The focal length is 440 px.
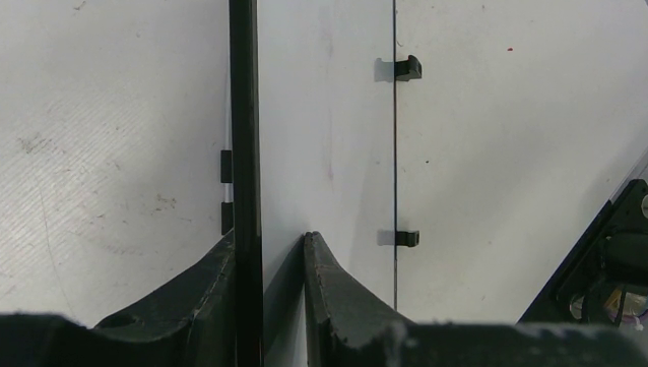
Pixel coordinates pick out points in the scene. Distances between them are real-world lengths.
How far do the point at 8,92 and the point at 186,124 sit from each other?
0.120 m

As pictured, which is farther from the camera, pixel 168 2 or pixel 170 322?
pixel 168 2

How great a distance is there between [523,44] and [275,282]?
463 mm

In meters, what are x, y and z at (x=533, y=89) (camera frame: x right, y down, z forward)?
(0.226, -0.101, 0.492)

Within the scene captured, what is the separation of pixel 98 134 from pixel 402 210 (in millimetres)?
271

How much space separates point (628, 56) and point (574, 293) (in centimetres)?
29.4

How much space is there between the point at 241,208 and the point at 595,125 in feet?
1.807

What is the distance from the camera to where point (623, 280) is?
520 millimetres

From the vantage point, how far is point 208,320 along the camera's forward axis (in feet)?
0.269

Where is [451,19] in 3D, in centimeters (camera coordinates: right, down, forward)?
(12.4, -16.1, 44.2)

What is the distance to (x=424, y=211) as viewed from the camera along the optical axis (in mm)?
435

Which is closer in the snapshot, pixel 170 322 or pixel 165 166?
pixel 170 322

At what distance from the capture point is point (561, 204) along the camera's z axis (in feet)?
1.695

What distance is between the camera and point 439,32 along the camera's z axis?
0.436 metres

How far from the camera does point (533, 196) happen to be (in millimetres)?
498

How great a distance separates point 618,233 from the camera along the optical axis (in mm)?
535

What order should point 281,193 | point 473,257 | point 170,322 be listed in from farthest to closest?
1. point 473,257
2. point 281,193
3. point 170,322

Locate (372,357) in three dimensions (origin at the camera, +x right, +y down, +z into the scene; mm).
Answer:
(5, 17, 42)

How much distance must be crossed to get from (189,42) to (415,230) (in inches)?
10.41

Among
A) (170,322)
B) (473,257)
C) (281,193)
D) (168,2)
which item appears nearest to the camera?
(170,322)

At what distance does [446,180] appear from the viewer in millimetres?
445

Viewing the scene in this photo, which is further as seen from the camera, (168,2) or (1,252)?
(168,2)

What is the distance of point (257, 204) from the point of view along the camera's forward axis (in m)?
0.109
